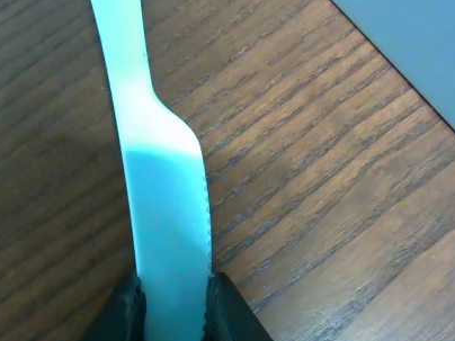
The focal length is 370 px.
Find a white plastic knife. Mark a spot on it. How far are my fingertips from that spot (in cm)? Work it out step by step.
Where the fingertips would meet: at (172, 294), depth ≈ 9.5 cm
White plastic knife: at (164, 171), depth ≈ 10.3 cm
Ahead = object depth - fingertip depth = 10.3 - 9.5 = 0.8 cm
Right of the fingertips ≈ -0.2 cm
Down from the fingertips ≈ -3.2 cm
Total distance = √(ahead² + right² + down²) = √(0.8² + (-0.2)² + (-3.2)²) = 3.3 cm
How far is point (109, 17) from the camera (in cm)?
11.2
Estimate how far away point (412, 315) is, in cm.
9.8
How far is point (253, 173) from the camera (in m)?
0.107
